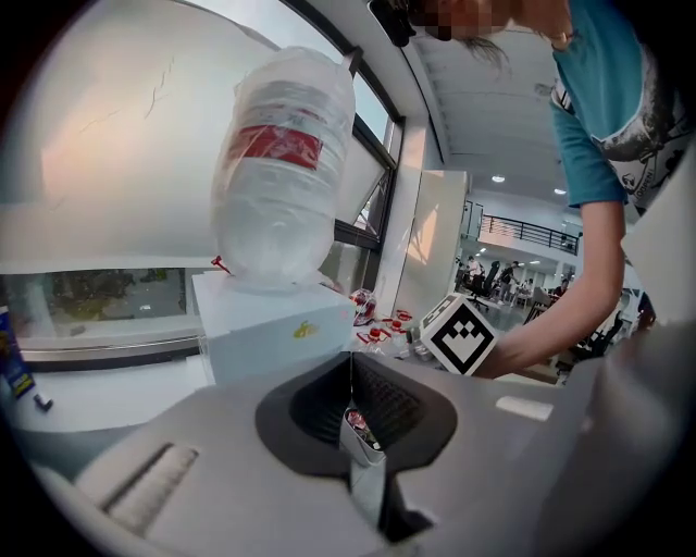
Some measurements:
The photo places the spot at pixel (256, 288) at a depth of 10.3 inches.
Measured from the camera, the spot at pixel (367, 234) is 54.0 inches away.
From the spot at pixel (367, 234) to the spot at pixel (280, 302) it is 47.9 inches.
In this photo, of the spot at pixel (323, 189) and the spot at pixel (439, 211), the one closer to the camera is the spot at pixel (323, 189).
In this image, the depth of the spot at pixel (280, 302) is roughly 10.0 inches.
